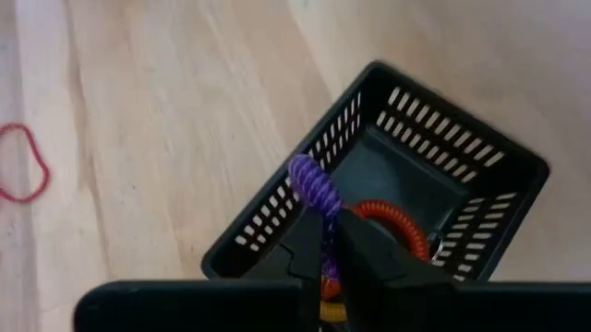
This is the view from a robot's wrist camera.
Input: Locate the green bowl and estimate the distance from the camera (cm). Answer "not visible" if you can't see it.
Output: not visible
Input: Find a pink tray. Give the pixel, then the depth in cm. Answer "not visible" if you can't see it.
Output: not visible
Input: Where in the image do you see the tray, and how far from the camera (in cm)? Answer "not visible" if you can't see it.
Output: [405, 199], 20.3 centimeters
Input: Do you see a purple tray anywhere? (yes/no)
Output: No.
